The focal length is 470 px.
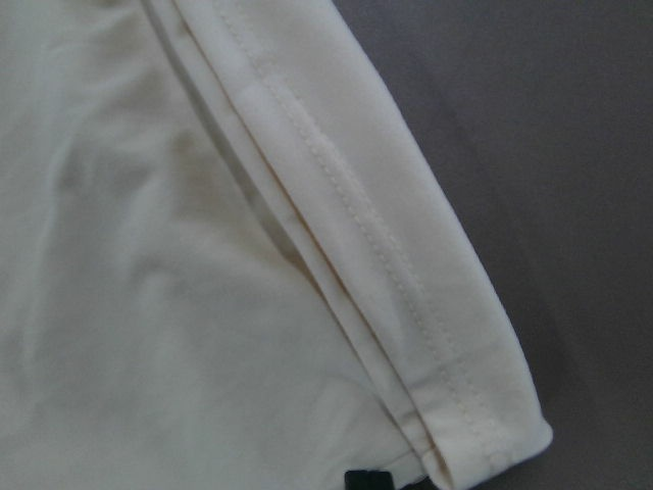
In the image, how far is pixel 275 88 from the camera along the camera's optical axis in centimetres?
15.1

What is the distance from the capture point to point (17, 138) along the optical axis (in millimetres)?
162

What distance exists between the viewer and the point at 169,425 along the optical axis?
0.498 feet

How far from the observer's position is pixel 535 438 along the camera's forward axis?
0.131m

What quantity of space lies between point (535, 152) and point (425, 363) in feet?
0.271

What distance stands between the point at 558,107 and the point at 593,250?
0.050 metres

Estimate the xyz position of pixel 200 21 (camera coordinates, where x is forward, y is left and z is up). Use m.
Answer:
(0.155, 0.042, 0.073)

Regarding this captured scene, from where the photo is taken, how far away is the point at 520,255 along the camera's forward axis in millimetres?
159

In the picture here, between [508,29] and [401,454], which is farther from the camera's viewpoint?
[508,29]

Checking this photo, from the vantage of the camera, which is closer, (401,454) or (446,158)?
(401,454)

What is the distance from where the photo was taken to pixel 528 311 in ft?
0.519

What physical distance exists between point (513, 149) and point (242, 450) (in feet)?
0.437

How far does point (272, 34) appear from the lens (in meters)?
0.154

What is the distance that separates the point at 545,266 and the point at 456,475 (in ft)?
0.241

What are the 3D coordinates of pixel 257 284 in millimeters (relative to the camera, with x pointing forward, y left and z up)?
(147, 22, -13)

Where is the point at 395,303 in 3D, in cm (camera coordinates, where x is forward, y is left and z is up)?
(13.7, -2.0, -1.7)

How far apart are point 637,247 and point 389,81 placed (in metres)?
0.101

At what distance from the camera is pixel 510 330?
13.3 centimetres

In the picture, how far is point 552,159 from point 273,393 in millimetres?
121

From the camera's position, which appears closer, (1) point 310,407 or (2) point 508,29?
(1) point 310,407

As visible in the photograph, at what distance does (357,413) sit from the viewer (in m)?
0.140
